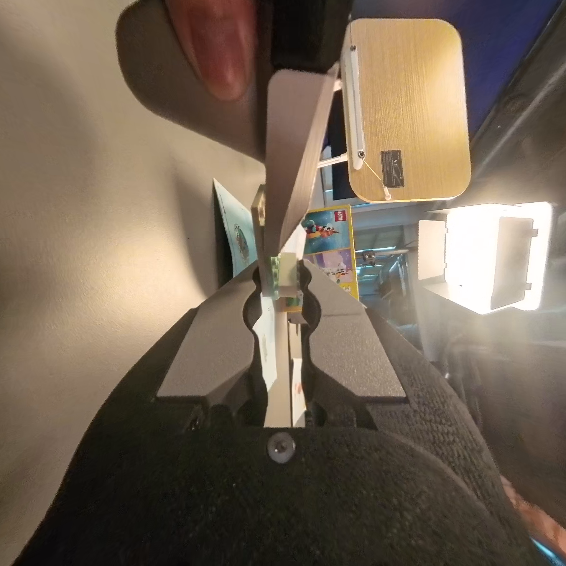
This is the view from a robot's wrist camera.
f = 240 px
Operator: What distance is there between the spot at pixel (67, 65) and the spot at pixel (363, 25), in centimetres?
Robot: ~56.5 centimetres
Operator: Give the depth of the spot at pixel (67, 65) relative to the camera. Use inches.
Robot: ~3.9 inches
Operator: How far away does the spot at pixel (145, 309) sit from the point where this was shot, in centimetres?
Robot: ~13.1 centimetres
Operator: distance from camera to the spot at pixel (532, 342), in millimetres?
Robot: ~2510 millimetres
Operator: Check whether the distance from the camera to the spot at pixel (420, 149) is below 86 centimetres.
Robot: yep
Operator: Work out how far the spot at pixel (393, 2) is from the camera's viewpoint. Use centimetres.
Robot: ~98.8 centimetres
